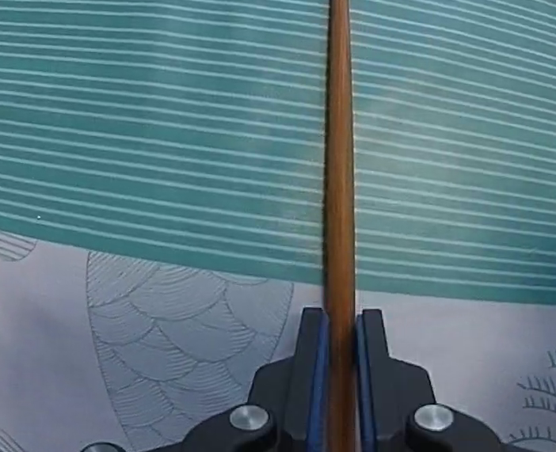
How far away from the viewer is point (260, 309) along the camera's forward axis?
13.3cm

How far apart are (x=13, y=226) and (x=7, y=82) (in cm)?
4.7

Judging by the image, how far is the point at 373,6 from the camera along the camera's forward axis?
0.140 meters

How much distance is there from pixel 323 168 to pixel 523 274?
0.226 feet

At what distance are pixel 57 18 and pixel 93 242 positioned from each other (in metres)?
0.075

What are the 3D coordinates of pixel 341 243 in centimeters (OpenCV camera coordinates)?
(1.7, 0.5, 13.1)

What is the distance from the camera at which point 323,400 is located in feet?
0.299

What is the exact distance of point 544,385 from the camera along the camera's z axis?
132mm

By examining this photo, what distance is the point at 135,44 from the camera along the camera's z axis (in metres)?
0.138

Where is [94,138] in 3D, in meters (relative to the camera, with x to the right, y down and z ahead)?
(-0.055, -0.025, 0.136)

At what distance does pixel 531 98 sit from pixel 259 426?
0.129 metres

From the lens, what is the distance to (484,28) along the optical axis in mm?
140

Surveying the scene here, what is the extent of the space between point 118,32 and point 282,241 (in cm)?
8.3

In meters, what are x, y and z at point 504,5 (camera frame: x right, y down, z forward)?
(0.076, -0.076, 0.141)

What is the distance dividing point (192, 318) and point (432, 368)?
0.070 m

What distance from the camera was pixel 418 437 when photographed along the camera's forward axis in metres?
0.075

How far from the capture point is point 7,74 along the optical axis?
0.137 m

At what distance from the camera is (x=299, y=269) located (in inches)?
5.27
